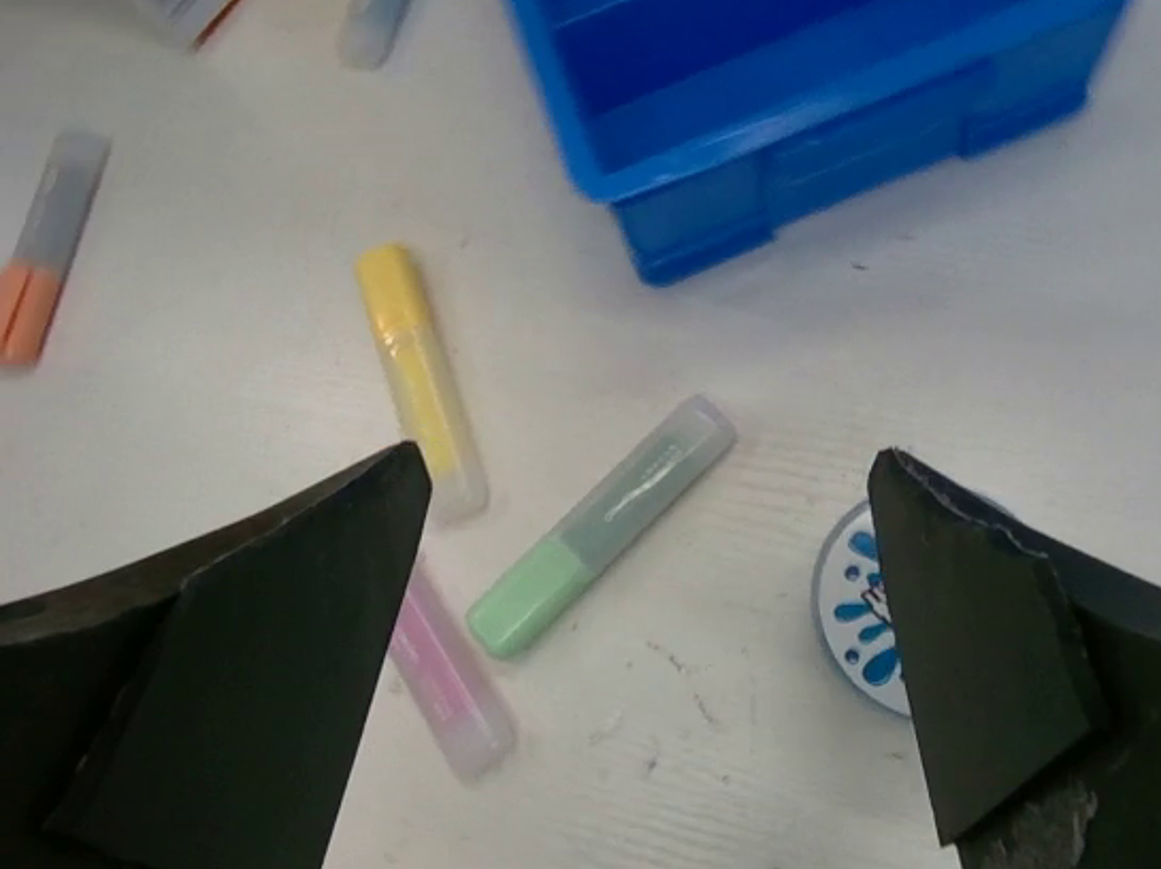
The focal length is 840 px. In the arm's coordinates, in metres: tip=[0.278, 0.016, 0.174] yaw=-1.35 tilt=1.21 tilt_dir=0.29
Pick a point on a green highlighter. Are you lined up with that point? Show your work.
Green highlighter: pixel (601, 527)
Going straight down, the gripper lands at: (753, 555)
Gap right in the picture ≈ -0.051 m
Gap up in the picture ≈ 0.009 m
Picture right, in the arm's axes = (cos(yaw), sin(yaw)) = (cos(-1.35), sin(-1.35)) = (0.219, -0.976)
Picture up, in the arm's axes = (-sin(yaw), cos(yaw)) = (0.976, 0.219)
Move = gap right × picture right + gap up × picture up = -0.051 × (0.219, -0.976) + 0.009 × (0.976, 0.219) = (-0.002, 0.052) m
Goal = tip + move = (0.278, 0.016) + (-0.002, 0.052) = (0.276, 0.068) m
Distance to move = √((-0.002)² + 0.052²) = 0.052 m
Lined up (within 0.02 m)? 0.052 ≥ 0.02, so no
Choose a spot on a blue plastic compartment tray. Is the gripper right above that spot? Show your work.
Blue plastic compartment tray: pixel (853, 169)
Going straight down, the gripper lands at: (753, 555)
Gap right in the picture ≈ 0.044 m
Gap up in the picture ≈ 0.136 m
Picture right, in the arm's axes = (cos(yaw), sin(yaw)) = (cos(-1.35), sin(-1.35)) = (0.219, -0.976)
Picture up, in the arm's axes = (-sin(yaw), cos(yaw)) = (0.976, 0.219)
Move = gap right × picture right + gap up × picture up = 0.044 × (0.219, -0.976) + 0.136 × (0.976, 0.219) = (0.142, -0.013) m
Goal = tip + move = (0.278, 0.016) + (0.142, -0.013) = (0.420, 0.003) m
Distance to move = √(0.142² + (-0.013)²) = 0.143 m
Lined up (within 0.02 m)? 0.143 ≥ 0.02, so no
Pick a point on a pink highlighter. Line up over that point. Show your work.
Pink highlighter: pixel (452, 682)
Going straight down, the gripper lands at: (753, 555)
Gap right in the picture ≈ -0.105 m
Gap up in the picture ≈ -0.044 m
Picture right, in the arm's axes = (cos(yaw), sin(yaw)) = (cos(-1.35), sin(-1.35)) = (0.219, -0.976)
Picture up, in the arm's axes = (-sin(yaw), cos(yaw)) = (0.976, 0.219)
Move = gap right × picture right + gap up × picture up = -0.105 × (0.219, -0.976) + (-0.044) × (0.976, 0.219) = (-0.066, 0.093) m
Goal = tip + move = (0.278, 0.016) + (-0.066, 0.093) = (0.212, 0.109) m
Distance to move = √((-0.066)² + 0.093²) = 0.114 m
Already lined up (within 0.02 m)? 0.114 ≥ 0.02, so no
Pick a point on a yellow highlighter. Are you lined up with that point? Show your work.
Yellow highlighter: pixel (420, 371)
Going straight down, the gripper lands at: (753, 555)
Gap right in the picture ≈ -0.127 m
Gap up in the picture ≈ 0.070 m
Picture right, in the arm's axes = (cos(yaw), sin(yaw)) = (cos(-1.35), sin(-1.35)) = (0.219, -0.976)
Picture up, in the arm's axes = (-sin(yaw), cos(yaw)) = (0.976, 0.219)
Move = gap right × picture right + gap up × picture up = -0.127 × (0.219, -0.976) + 0.070 × (0.976, 0.219) = (0.041, 0.139) m
Goal = tip + move = (0.278, 0.016) + (0.041, 0.139) = (0.319, 0.155) m
Distance to move = √(0.041² + 0.139²) = 0.145 m
Lined up (within 0.02 m)? 0.145 ≥ 0.02, so no
